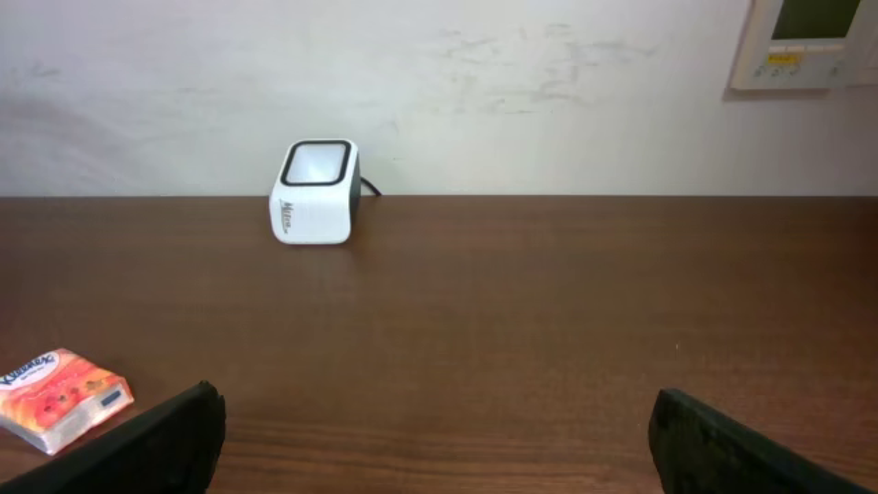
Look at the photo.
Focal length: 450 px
To put the orange box @ (62, 400) dead centre, is aiming the camera a bit more to the right the correct fix?
no

Would nudging the camera leftward bring the orange box @ (62, 400) closer to the middle of the view?
yes

